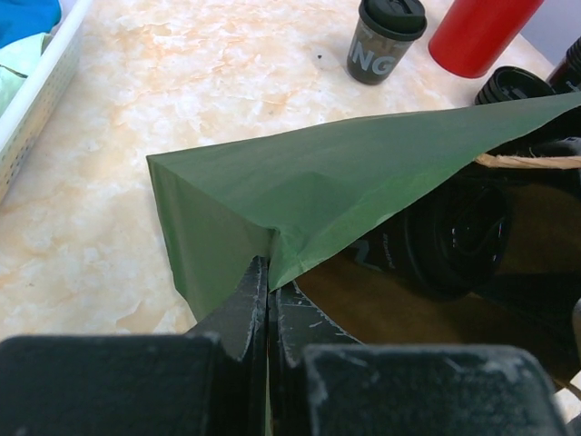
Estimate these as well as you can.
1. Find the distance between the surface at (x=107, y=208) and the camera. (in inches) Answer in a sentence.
Measured from the camera, the surface at (x=107, y=208) is 15.0 inches away.
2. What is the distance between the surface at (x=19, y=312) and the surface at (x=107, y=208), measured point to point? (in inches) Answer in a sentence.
The 3D distance between the surface at (x=19, y=312) and the surface at (x=107, y=208) comes to 4.7 inches.
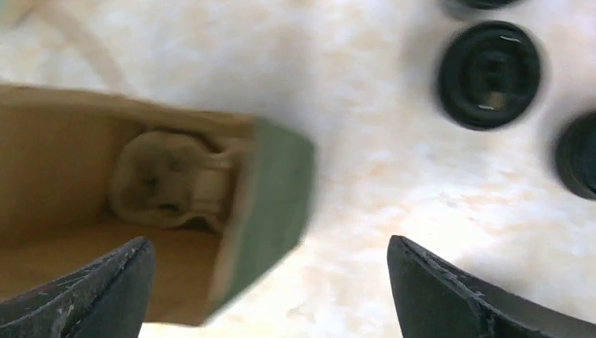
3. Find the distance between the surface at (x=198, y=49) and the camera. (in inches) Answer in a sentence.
Measured from the camera, the surface at (x=198, y=49) is 19.1 inches away.
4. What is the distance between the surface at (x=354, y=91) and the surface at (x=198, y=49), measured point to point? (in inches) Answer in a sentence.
The 3D distance between the surface at (x=354, y=91) and the surface at (x=198, y=49) comes to 7.3 inches.
